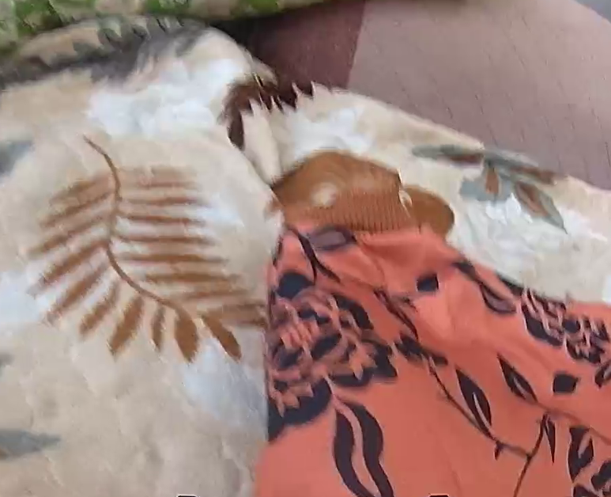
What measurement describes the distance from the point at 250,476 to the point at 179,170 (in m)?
0.207

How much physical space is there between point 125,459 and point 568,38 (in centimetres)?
59.3

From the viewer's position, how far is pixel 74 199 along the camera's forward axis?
26.8 cm

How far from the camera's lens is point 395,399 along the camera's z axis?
15.3 centimetres

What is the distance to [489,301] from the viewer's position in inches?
8.72

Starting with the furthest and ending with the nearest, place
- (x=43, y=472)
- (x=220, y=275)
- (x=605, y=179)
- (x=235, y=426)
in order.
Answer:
(x=605, y=179), (x=220, y=275), (x=235, y=426), (x=43, y=472)

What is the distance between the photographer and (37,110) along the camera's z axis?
0.322 metres

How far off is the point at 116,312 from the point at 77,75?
9.98 inches

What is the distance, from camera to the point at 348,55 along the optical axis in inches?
18.62

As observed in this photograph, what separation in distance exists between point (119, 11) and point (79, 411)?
32.9 centimetres

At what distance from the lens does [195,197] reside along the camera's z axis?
296mm

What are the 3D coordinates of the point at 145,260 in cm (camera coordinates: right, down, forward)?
(-8.3, 0.4, 24.7)

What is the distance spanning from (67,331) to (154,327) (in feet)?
0.137

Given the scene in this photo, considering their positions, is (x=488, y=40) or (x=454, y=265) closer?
(x=454, y=265)

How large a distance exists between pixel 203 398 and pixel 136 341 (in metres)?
0.042

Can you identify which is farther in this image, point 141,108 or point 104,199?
point 141,108

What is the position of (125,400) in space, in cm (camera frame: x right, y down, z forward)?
(-7.6, 6.0, 18.6)

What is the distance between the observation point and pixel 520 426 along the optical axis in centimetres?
17.0

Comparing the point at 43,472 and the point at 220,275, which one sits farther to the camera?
the point at 220,275

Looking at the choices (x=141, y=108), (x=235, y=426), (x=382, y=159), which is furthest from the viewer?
(x=382, y=159)

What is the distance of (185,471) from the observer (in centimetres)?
17.0

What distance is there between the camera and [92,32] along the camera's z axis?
0.355 m

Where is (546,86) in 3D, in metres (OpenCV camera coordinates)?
(0.261, -0.198, 0.479)
